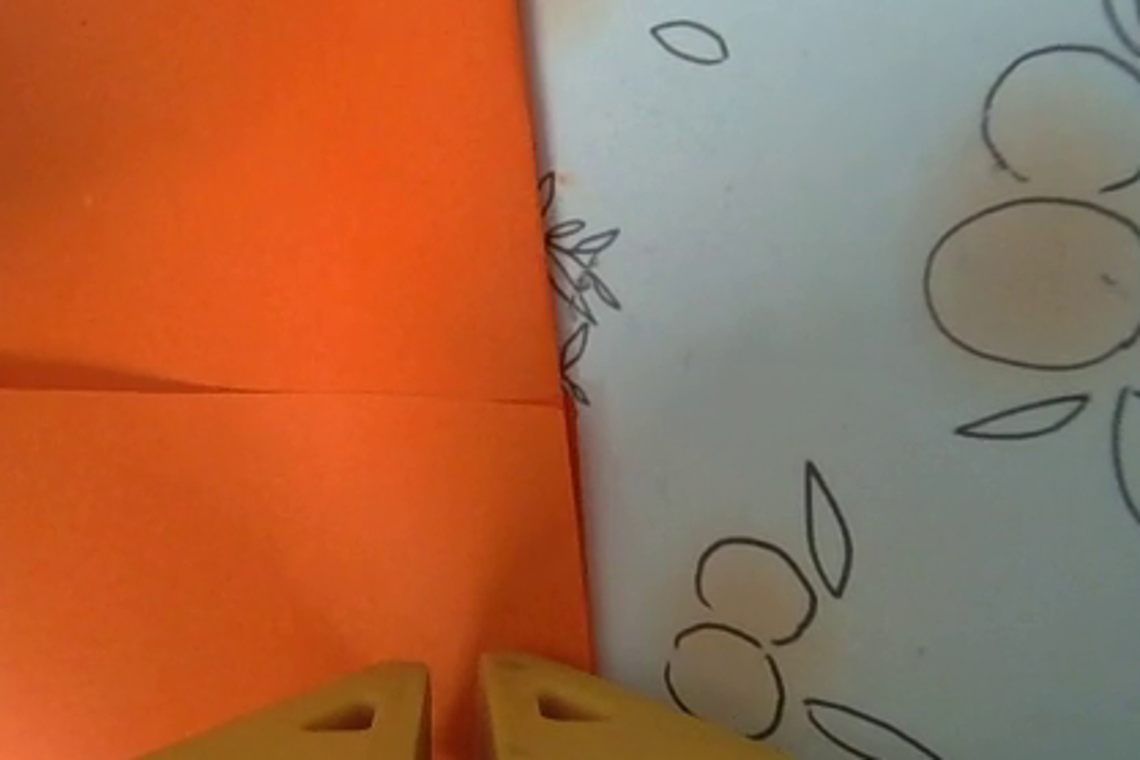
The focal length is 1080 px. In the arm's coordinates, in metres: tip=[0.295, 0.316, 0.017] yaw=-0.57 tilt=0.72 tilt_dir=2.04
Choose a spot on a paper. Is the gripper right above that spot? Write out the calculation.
Paper: at (121, 77)
Going straight down, the gripper lands at: (480, 698)
Error right in the picture ≈ -0.038 m
Error up in the picture ≈ 0.057 m
Picture right, in the arm's axes = (cos(yaw), sin(yaw)) = (cos(-0.57), sin(-0.57)) = (0.842, -0.540)
Picture up, in the arm's axes = (-sin(yaw), cos(yaw)) = (0.540, 0.842)
Move = error right × picture right + error up × picture up = -0.038 × (0.842, -0.540) + 0.057 × (0.540, 0.842) = (-0.001, 0.069) m
Goal = tip + move = (0.295, 0.316) + (-0.001, 0.069) = (0.294, 0.385) m
Distance to move = √((-0.001)² + 0.069²) = 0.069 m
Lined up (within 0.02 m)? 0.069 ≥ 0.02, so no
